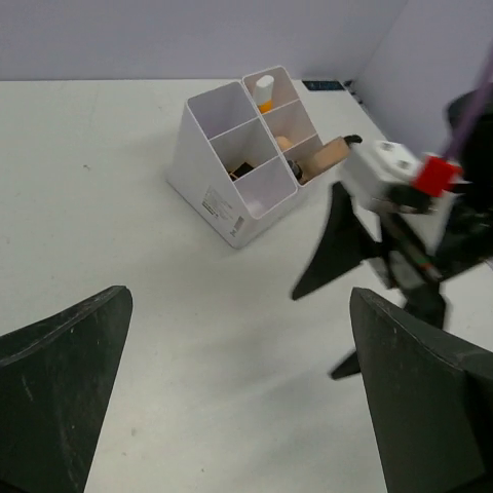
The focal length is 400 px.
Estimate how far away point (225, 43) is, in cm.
67.3
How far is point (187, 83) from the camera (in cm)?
68.7
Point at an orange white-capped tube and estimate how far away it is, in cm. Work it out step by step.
Location: (264, 86)
Edge pixels: (261, 112), (264, 76)
Apparent size = √((264 - 261)² + (112 - 76)²) = 36 px
Physical size ≈ 4.4 cm
Depth = focal length · physical size / apparent size = 400 · 4.4 / 36 = 48.9 cm
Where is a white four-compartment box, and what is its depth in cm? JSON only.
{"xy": [225, 134], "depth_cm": 47.9}
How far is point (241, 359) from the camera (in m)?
0.453
